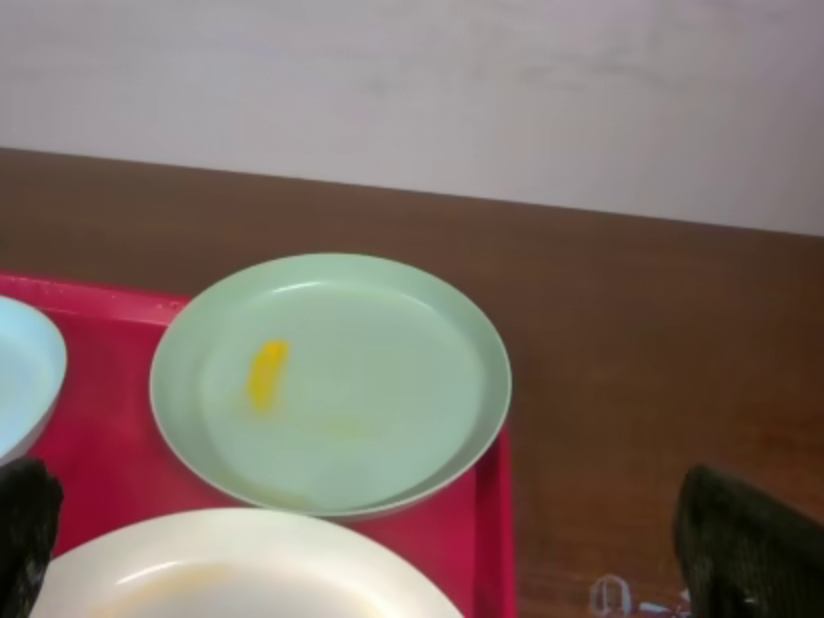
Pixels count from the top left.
(1) left/right distance from the fingertips to the white plate seen at column 233, row 561
Answer in meters. Answer in JSON. Count right as positive.
Solution: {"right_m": -0.051}
(2) left/right distance from the fingertips to the green plate seen at column 379, row 425
Answer in meters. Answer in JSON. Count right as positive.
Solution: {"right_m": 0.007}
(3) what's the forward distance to the green plate seen at column 379, row 425 from the fingertips along the tool axis
Answer in meters. Answer in JSON.
Solution: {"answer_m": 0.197}
(4) My hand camera: how far up or down to the white plate seen at column 233, row 561 from my aim in meters? Answer in JSON. Positive means down.
Solution: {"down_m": 0.143}
(5) How far should I advance the hand so its fingertips are level with the white plate seen at column 233, row 561 in meters? Answer in JSON.
Solution: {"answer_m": 0.109}
